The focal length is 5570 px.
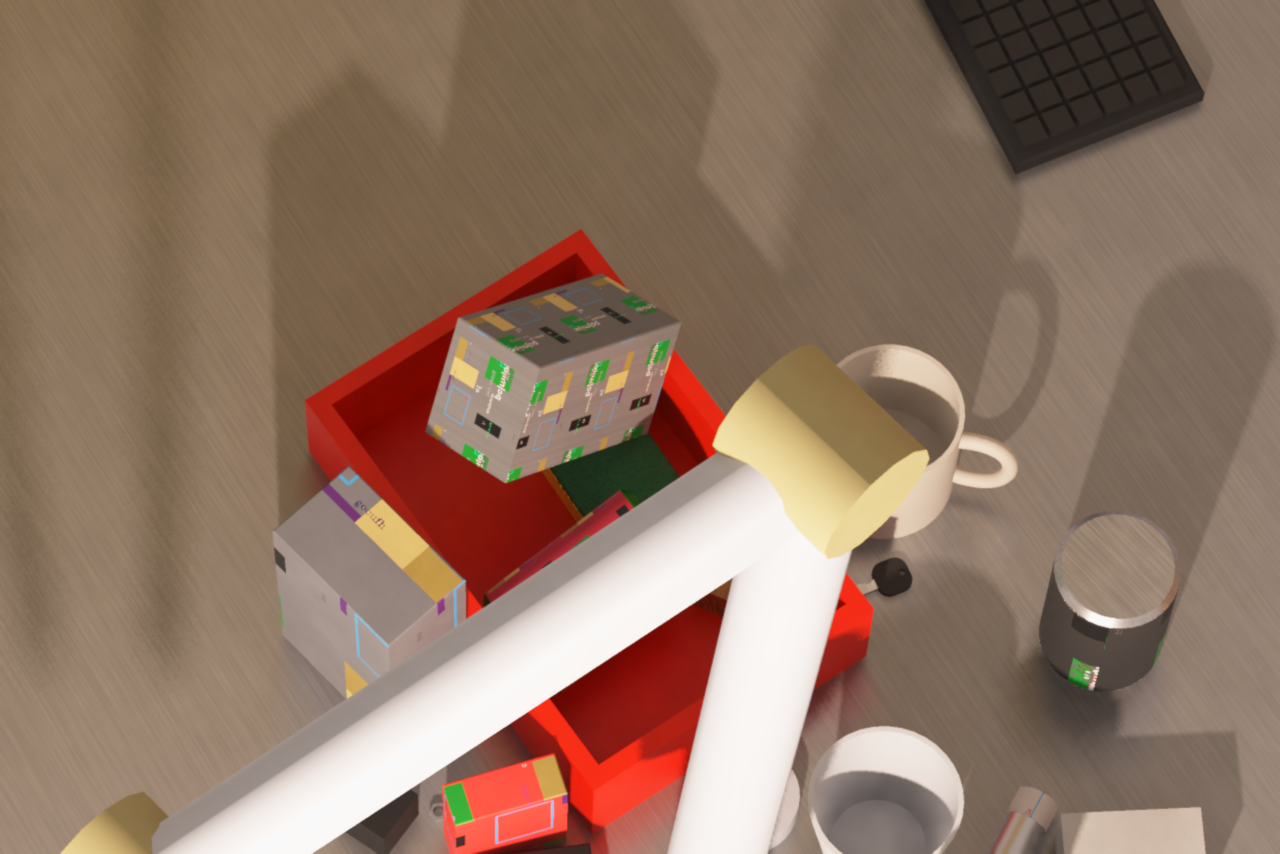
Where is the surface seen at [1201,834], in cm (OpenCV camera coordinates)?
(32.7, 23.7, 324.2)

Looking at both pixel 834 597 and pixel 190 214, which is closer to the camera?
pixel 834 597

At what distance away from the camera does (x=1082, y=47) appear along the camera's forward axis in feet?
11.41

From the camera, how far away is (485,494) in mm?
3361

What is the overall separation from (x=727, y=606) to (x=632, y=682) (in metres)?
0.62

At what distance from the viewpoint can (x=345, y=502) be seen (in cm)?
318.6

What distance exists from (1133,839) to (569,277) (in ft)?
1.59

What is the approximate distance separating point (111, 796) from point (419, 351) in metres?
0.32

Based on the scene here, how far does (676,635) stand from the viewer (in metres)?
3.33

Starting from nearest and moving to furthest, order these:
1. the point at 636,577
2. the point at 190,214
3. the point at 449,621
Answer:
1. the point at 636,577
2. the point at 449,621
3. the point at 190,214

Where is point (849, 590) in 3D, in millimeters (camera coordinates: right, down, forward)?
(123, 96, 3263)

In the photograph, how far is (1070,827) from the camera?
3242 millimetres

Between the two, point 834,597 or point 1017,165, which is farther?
point 1017,165

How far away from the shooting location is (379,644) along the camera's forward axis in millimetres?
3163

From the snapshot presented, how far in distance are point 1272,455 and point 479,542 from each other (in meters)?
0.49

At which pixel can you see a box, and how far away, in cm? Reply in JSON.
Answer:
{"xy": [507, 809], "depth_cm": 319.4}

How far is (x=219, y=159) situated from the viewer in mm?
3453

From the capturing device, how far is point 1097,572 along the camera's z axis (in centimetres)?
323.3

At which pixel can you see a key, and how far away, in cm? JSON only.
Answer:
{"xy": [888, 578], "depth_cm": 334.4}
